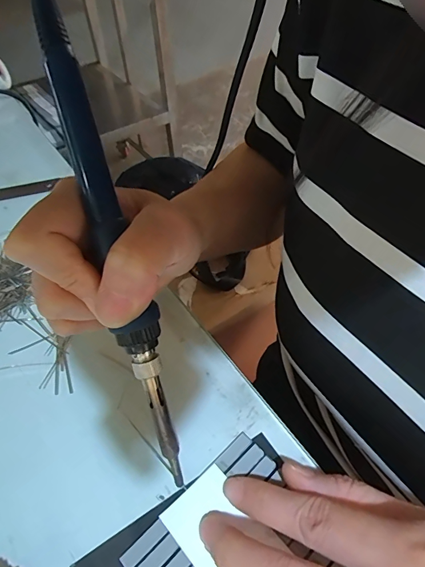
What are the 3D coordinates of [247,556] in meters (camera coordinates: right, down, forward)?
(0.013, 0.100, 0.137)

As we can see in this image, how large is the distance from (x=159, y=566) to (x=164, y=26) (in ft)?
4.075

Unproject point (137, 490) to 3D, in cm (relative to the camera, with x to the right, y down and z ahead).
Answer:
(-3.7, 10.2, 18.4)

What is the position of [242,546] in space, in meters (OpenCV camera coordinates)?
(0.011, 0.099, 0.140)

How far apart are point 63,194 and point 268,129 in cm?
20.7

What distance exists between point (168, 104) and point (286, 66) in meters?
1.067

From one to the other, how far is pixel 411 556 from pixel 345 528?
2.2cm

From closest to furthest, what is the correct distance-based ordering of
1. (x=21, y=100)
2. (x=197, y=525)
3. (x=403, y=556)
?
1. (x=403, y=556)
2. (x=197, y=525)
3. (x=21, y=100)

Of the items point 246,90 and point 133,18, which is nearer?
point 133,18

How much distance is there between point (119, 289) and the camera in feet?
0.474

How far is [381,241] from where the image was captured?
0.188 m

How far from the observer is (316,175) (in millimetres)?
202

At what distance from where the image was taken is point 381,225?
0.614ft

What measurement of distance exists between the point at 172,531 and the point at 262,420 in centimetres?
6.9

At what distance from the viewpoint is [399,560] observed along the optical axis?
0.123 meters

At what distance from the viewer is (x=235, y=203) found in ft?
0.912

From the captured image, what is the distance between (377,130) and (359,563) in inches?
7.00

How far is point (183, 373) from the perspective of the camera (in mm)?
222

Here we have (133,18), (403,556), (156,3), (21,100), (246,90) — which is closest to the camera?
(403,556)

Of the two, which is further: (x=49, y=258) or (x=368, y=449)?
(x=368, y=449)

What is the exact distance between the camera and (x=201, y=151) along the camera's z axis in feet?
5.992

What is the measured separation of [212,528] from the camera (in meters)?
0.161

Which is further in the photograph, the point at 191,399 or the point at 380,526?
the point at 191,399
